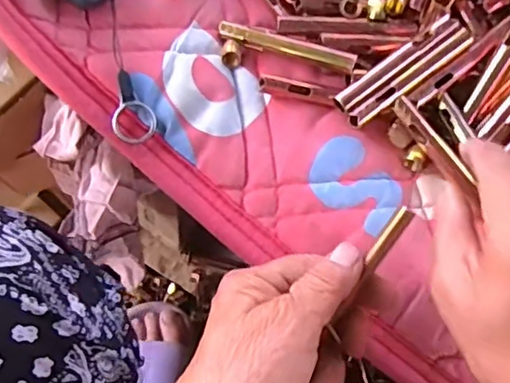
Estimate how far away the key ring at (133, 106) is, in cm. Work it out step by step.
Opposite edges: (110, 121), (157, 121)
Physical size ~ 2.7 cm
Size in the image = 157 - 110 = 47 px
Focal length ~ 570 px
Depth = focal length * physical size / size in the image = 570 * 2.7 / 47 = 32.7 cm
